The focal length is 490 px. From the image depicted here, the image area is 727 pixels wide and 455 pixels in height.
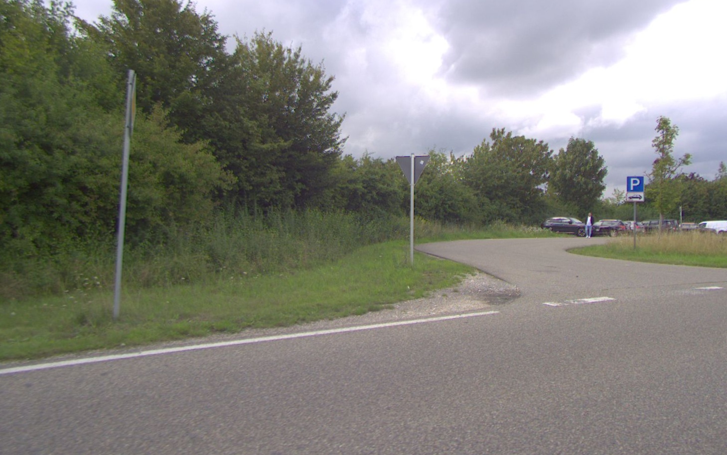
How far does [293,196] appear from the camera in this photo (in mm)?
22304

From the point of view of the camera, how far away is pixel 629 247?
1856 cm

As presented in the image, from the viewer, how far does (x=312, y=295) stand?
815 centimetres

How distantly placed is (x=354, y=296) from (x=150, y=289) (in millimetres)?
3726

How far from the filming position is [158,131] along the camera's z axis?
11.6 meters

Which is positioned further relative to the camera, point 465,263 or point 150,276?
point 465,263

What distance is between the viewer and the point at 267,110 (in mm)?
17771

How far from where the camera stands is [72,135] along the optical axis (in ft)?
30.8

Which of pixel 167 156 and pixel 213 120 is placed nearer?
pixel 167 156

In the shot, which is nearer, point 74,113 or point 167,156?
point 74,113

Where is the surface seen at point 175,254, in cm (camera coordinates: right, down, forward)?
(-393, 55, 1028)

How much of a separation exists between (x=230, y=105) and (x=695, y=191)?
69.3 m

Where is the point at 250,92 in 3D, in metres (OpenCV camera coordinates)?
(-4.02, -4.62, 17.31)

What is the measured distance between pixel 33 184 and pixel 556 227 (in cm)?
3851

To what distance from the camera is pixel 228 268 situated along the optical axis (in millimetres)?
10865

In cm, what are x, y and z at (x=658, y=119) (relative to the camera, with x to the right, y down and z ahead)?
(1311, -458, 2165)

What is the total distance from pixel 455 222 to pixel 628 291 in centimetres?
2754

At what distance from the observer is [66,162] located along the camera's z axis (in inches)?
357

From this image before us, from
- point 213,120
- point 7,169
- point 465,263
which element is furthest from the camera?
point 213,120

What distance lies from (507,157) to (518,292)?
1512 inches

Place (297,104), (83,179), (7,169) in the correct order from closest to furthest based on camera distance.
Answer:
(7,169) → (83,179) → (297,104)

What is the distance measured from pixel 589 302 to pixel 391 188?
19.0 metres

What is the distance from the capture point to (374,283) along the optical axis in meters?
9.32
